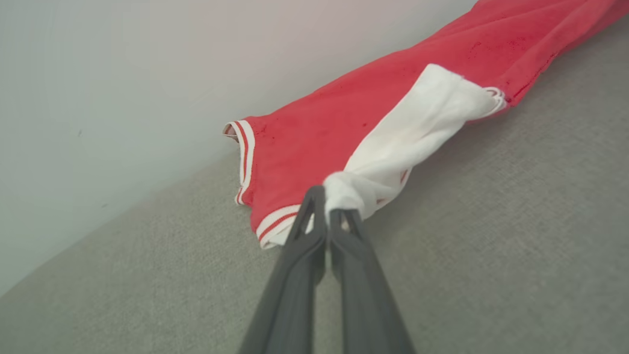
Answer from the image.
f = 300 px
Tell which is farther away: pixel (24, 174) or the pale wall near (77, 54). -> pixel (24, 174)
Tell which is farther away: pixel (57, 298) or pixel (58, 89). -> pixel (58, 89)
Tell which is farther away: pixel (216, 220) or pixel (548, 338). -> pixel (216, 220)
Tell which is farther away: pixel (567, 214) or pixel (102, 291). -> pixel (102, 291)
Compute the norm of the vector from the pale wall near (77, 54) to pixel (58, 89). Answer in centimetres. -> 5.3
